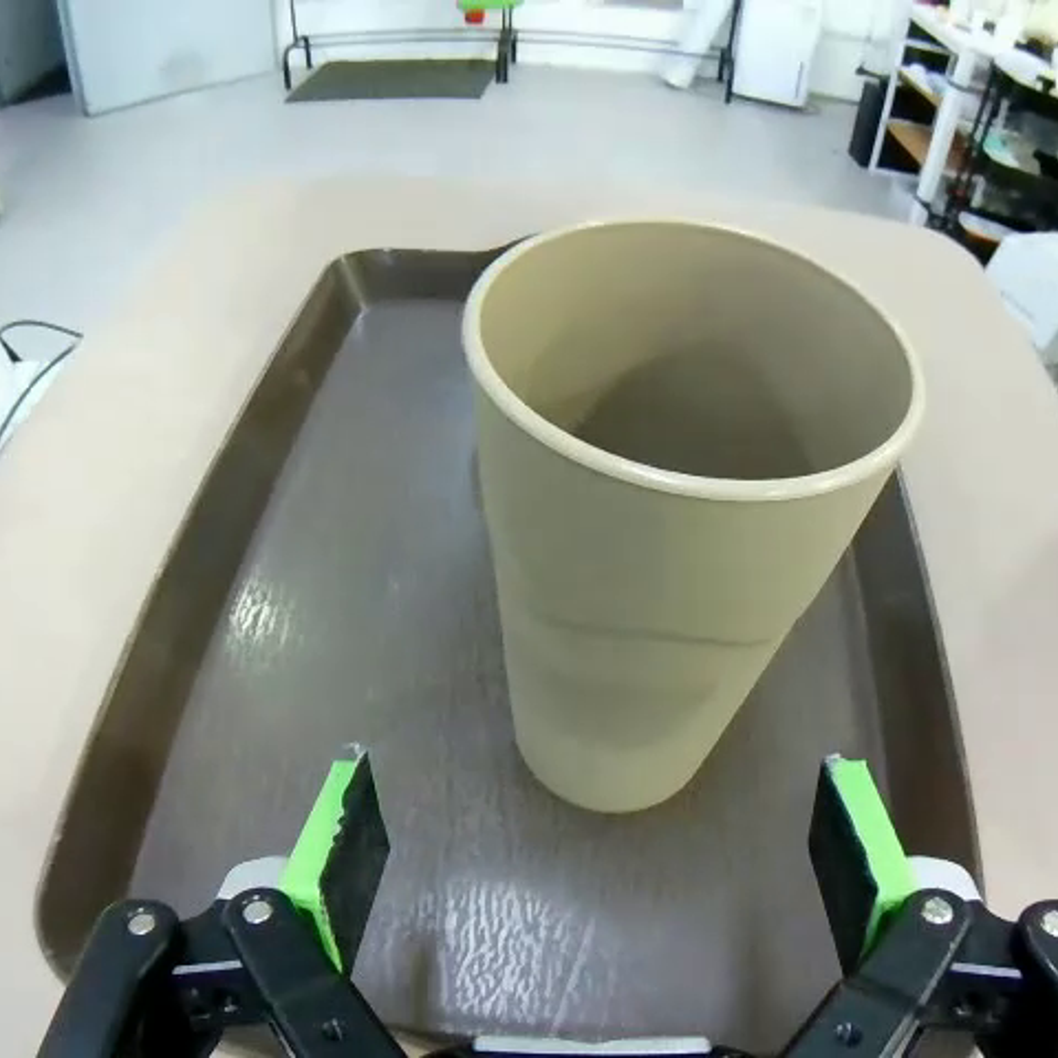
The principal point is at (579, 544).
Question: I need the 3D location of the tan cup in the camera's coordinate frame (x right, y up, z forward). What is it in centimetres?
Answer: [3.0, 3.7, 20.0]

